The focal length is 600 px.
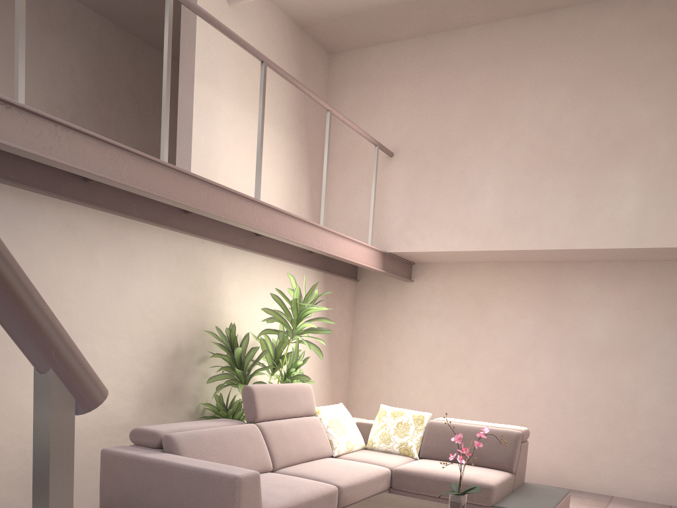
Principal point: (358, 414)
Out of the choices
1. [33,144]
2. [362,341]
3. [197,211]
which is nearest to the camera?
[33,144]

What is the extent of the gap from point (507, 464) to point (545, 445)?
1.66m

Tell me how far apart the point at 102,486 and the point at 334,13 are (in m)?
4.71

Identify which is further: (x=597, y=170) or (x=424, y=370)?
(x=424, y=370)

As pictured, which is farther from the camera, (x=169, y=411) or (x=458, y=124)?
(x=458, y=124)

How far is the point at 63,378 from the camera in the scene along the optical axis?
66cm

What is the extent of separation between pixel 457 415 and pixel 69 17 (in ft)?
17.4

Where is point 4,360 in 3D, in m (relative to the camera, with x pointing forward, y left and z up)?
(3.50, 2.07, 0.32)

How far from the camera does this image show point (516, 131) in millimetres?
5378

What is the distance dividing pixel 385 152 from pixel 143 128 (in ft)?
8.64

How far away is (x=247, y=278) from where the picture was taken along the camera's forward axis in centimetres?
531

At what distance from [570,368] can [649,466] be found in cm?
118

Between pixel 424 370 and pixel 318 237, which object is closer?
pixel 318 237

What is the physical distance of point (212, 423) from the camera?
390 centimetres

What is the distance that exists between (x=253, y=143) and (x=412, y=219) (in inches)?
64.8

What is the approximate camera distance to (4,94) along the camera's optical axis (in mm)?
5072

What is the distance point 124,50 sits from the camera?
604 cm

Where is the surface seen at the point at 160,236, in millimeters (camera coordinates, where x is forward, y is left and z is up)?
(4401, 1458, 1305)

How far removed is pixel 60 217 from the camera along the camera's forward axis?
3701 millimetres

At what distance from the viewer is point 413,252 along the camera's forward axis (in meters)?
5.94

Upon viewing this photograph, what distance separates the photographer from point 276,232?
4.45 metres

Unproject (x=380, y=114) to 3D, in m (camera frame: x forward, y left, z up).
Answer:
(5.99, -0.22, 2.99)

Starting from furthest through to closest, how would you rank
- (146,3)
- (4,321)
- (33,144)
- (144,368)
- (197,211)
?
(146,3) → (144,368) → (197,211) → (33,144) → (4,321)
